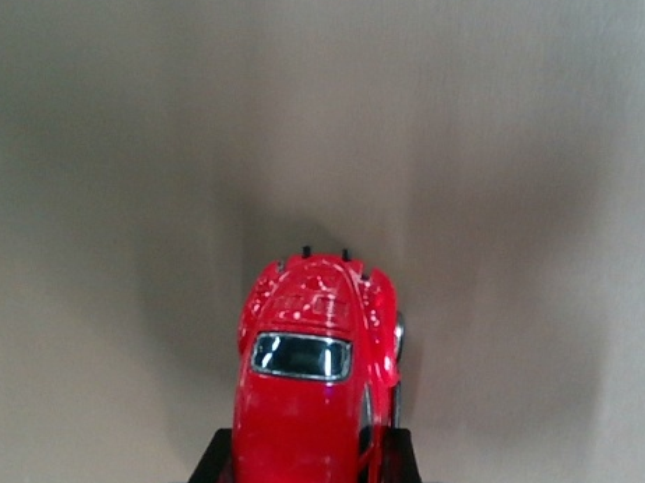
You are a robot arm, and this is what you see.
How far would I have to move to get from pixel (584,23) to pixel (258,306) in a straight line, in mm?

103 millimetres

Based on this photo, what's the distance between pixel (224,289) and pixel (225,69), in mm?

65 millimetres

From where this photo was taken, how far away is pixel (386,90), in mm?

140 millimetres

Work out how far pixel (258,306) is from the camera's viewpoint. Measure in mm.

141 millimetres

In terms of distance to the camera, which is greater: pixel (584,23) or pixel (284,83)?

pixel (284,83)

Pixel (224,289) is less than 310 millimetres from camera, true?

yep

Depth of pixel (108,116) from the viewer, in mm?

171 millimetres

